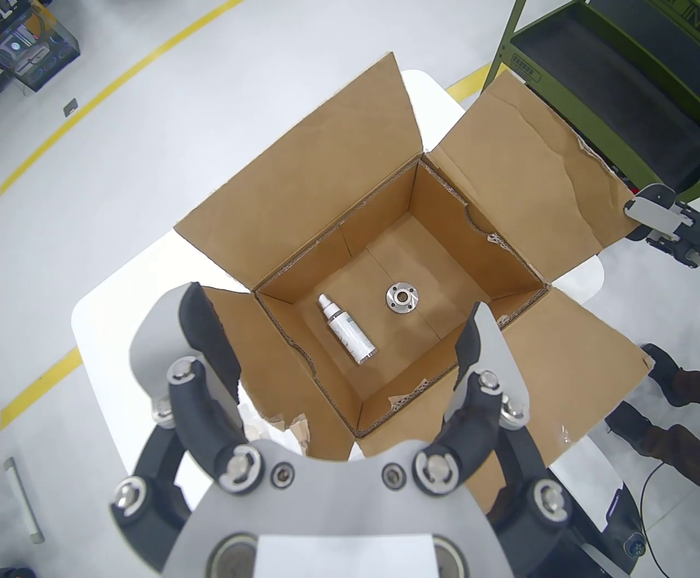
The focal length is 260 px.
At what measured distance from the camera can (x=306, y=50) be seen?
50.74 inches

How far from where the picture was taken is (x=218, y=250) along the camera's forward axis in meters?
0.246

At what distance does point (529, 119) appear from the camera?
0.845 ft

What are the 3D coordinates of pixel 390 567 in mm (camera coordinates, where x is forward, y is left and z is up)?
(44, -9, -49)

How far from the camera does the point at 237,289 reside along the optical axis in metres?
0.464

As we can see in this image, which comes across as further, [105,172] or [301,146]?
[105,172]

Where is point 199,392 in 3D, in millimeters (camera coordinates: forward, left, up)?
(73, 40, -29)

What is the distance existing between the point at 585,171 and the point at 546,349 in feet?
0.602

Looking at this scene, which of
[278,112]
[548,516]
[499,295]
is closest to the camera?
[548,516]

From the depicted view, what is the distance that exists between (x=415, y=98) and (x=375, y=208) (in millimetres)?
328

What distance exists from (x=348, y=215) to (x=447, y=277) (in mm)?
223

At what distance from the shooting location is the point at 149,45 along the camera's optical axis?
1.407 meters

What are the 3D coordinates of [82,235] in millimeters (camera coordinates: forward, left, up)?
(1234, 1295, 283)

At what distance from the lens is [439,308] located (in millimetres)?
430

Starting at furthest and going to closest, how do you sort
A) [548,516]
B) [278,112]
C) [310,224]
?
[278,112] → [310,224] → [548,516]

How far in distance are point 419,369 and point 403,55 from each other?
1579mm

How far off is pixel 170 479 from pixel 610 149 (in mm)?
1020

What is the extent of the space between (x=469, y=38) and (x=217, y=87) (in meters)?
1.318

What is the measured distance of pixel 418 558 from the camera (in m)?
0.045

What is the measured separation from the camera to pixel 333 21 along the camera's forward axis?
1306mm

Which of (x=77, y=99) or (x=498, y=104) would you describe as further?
(x=77, y=99)

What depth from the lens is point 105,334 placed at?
1.537 ft

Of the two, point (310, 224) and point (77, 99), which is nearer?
point (310, 224)
